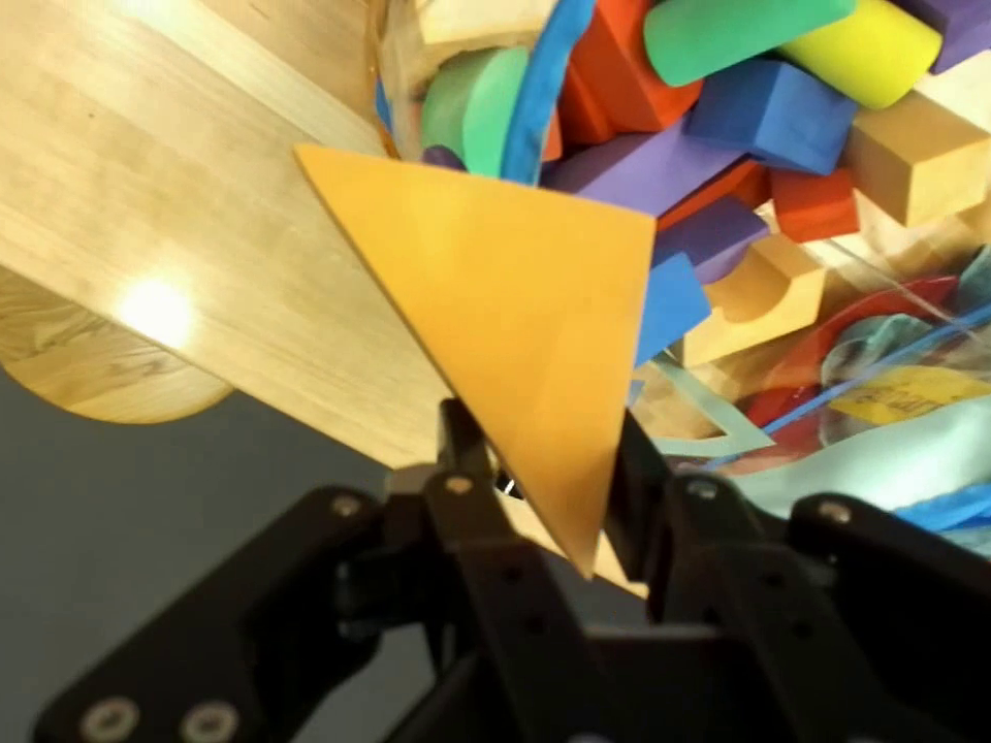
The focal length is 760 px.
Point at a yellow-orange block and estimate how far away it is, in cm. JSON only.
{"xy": [918, 151], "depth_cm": 34.3}
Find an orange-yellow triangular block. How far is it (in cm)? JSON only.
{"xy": [509, 264], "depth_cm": 13.4}
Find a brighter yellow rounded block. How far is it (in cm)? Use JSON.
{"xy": [871, 53], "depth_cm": 32.9}
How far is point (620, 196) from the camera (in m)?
0.377
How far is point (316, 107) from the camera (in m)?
0.449
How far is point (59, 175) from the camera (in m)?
0.449
